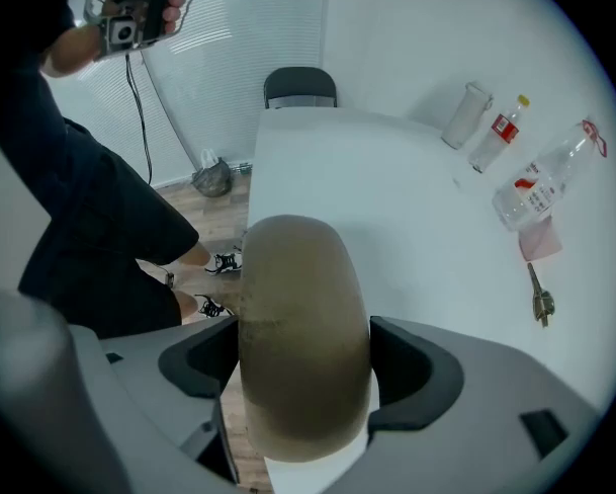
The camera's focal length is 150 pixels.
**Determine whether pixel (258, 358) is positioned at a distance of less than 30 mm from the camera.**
no

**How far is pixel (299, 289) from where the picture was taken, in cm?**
6.9

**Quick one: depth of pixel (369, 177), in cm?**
23.4

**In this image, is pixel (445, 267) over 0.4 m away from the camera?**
no

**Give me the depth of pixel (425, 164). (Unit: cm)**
25.8

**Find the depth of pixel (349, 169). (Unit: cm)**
23.8

